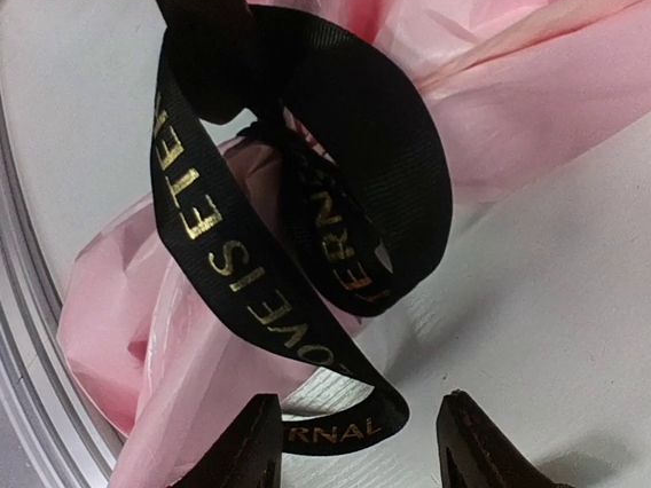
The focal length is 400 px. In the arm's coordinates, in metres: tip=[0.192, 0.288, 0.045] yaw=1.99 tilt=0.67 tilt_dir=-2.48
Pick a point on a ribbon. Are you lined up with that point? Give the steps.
Ribbon: at (201, 225)
Spot straight below the gripper: (389, 371)
Offset right in the picture ≈ -0.032 m
Offset up in the picture ≈ 0.046 m
Picture right, in the arm's axes = (cos(yaw), sin(yaw)) = (cos(1.99), sin(1.99)) = (-0.407, 0.913)
Picture up, in the arm's axes = (-sin(yaw), cos(yaw)) = (-0.913, -0.407)
Move = offset right × picture right + offset up × picture up = -0.032 × (-0.407, 0.913) + 0.046 × (-0.913, -0.407) = (-0.029, -0.048) m
Target = tip + move = (0.192, 0.288) + (-0.029, -0.048) = (0.163, 0.240) m
Distance to move = √((-0.029)² + (-0.048)²) = 0.056 m
Lined up (within 0.02 m)? 0.056 ≥ 0.02, so no
